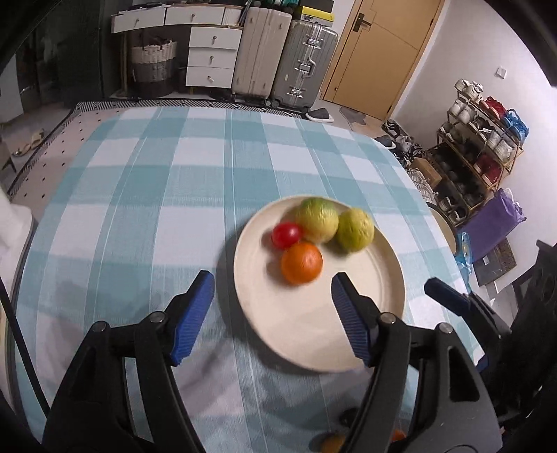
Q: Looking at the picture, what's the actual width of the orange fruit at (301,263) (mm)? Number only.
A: 41
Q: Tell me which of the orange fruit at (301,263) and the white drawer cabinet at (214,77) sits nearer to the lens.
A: orange fruit
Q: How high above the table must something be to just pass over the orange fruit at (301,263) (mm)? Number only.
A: 39
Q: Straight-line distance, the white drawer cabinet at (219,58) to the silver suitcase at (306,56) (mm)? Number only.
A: 598
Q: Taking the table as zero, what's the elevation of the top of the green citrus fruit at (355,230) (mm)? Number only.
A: 50
